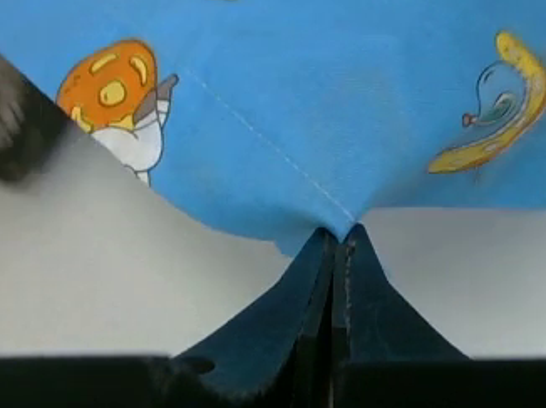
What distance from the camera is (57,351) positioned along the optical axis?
0.577m

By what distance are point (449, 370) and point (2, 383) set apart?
23 mm

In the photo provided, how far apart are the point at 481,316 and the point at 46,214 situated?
0.384 m

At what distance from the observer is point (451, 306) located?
16.79 inches

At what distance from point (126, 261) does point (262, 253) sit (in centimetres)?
12.4

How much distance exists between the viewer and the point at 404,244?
44.7cm

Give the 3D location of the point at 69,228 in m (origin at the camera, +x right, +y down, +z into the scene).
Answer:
(-0.170, 0.019, 0.591)

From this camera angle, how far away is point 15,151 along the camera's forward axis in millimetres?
616

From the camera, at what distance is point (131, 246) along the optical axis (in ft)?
1.828

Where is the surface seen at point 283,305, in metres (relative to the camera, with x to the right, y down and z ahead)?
(0.002, 0.015, 0.098)

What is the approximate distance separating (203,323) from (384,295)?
0.427 metres

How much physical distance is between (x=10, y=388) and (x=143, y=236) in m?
0.525

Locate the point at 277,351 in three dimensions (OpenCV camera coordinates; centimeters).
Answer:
(0.1, 1.7, 8.1)

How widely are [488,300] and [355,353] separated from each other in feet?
1.190

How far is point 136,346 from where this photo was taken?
54.0 centimetres

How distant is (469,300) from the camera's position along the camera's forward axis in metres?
0.421

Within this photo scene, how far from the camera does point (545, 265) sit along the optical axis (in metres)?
0.401

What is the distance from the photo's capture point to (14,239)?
619mm
